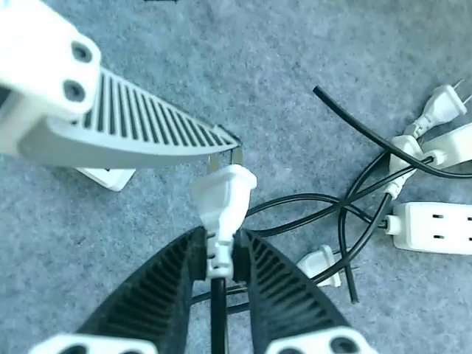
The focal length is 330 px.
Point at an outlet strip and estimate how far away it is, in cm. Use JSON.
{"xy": [436, 228], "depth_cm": 19.2}
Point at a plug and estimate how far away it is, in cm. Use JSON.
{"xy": [445, 106], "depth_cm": 21.4}
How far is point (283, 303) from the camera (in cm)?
9.0
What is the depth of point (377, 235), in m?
0.208
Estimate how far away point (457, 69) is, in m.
0.232
